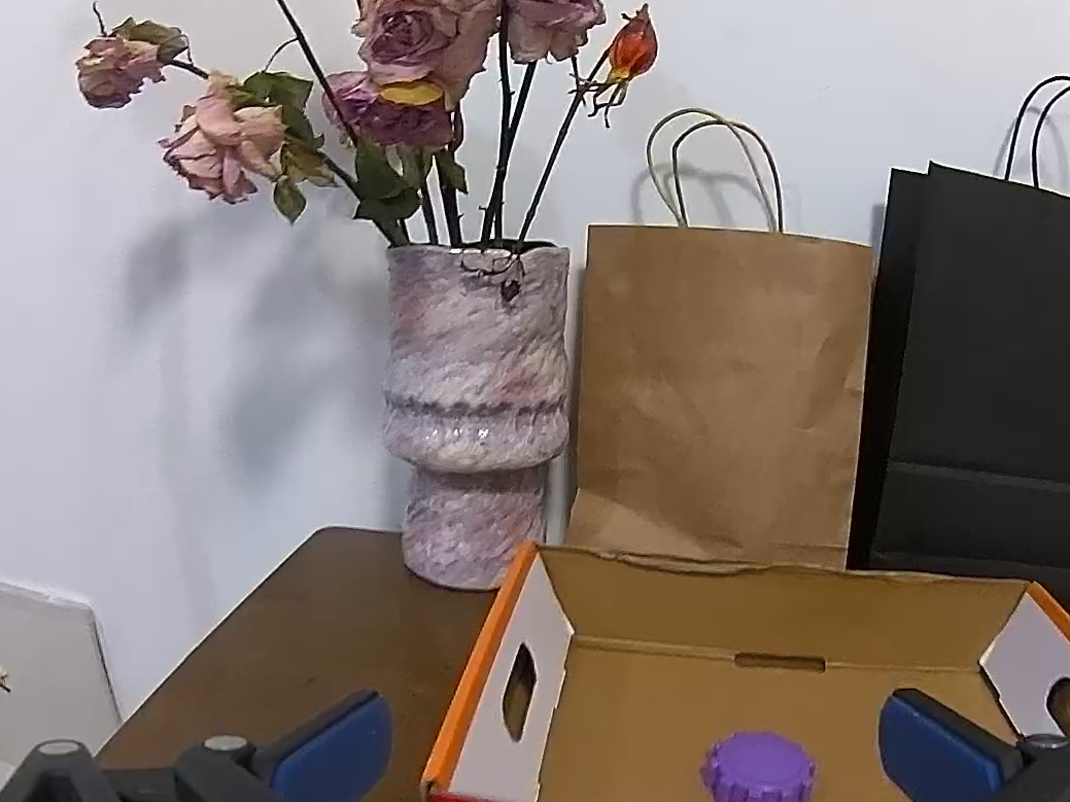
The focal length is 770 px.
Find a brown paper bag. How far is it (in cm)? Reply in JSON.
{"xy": [724, 342], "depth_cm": 51.7}
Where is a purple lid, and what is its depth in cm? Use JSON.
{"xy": [753, 774], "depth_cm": 34.8}
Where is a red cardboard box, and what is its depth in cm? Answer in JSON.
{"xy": [592, 709], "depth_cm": 41.7}
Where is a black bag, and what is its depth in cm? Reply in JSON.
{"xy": [1039, 365], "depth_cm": 46.0}
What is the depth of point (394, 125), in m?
0.361
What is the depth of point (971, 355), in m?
0.463
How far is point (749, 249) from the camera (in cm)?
50.2
